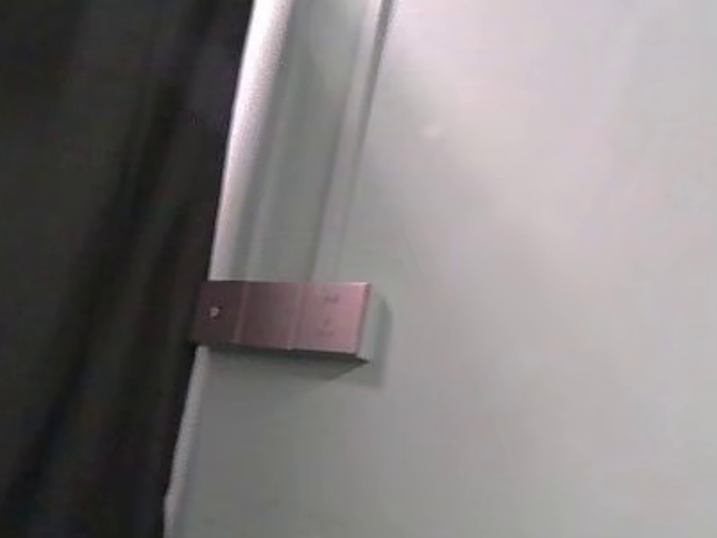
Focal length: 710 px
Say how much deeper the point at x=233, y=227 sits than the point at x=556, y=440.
0.286 meters.

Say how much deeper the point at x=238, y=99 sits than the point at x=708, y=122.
0.317 meters.

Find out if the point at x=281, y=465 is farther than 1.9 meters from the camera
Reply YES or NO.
NO.

